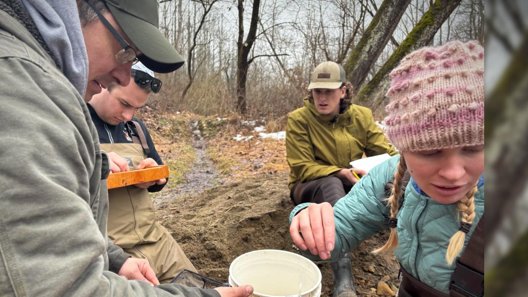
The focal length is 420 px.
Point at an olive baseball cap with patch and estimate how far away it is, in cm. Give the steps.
Position in the image: (328, 76)
Edge pixels: (308, 84), (344, 71)
Size in the image = √((344 - 308)² + (84 - 71)²) = 38 px
Physical size ≈ 21.3 cm
Distance = focal length · physical size / size in the image = 420 · 21.3 / 38 = 235.4 cm
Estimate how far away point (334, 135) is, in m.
2.460
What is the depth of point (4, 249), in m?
0.668
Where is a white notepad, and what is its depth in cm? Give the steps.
Position in the image: (369, 162)
Edge pixels: (351, 166), (390, 156)
Size in the image = √((390 - 351)² + (166 - 156)²) = 40 px
Physical size ≈ 21.6 cm
Distance = focal length · physical size / size in the image = 420 · 21.6 / 40 = 226.8 cm
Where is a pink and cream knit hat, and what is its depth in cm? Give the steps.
Position in the image: (437, 98)
Edge pixels: (405, 150), (475, 41)
Size in the image = √((475 - 405)² + (150 - 41)²) = 130 px
Physical size ≈ 25.7 cm
Distance = focal length · physical size / size in the image = 420 · 25.7 / 130 = 83.0 cm
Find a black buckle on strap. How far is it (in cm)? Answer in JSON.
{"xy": [468, 282], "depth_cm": 92.6}
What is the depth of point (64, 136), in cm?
73.1
